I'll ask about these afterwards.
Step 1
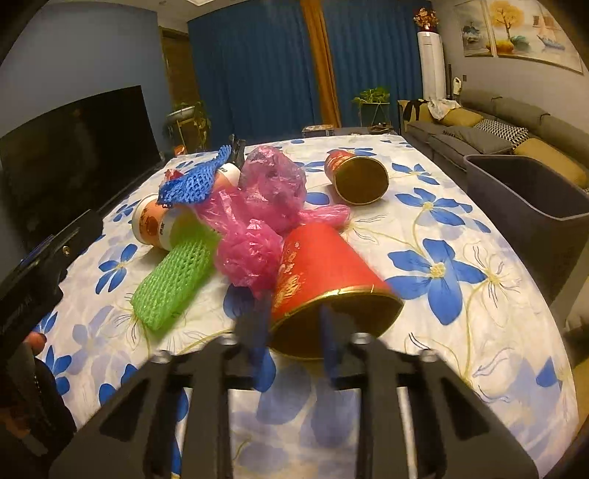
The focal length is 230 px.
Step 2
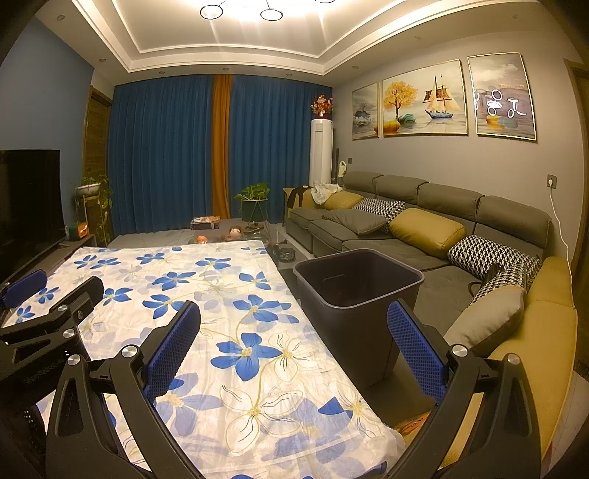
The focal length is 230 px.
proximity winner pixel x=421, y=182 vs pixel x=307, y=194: pixel x=421, y=182
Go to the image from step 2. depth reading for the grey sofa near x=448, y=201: 1552 mm
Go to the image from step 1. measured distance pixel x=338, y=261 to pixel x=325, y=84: 3329 mm
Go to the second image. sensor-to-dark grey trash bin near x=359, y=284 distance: 611 mm
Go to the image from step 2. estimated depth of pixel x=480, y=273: 1004 mm
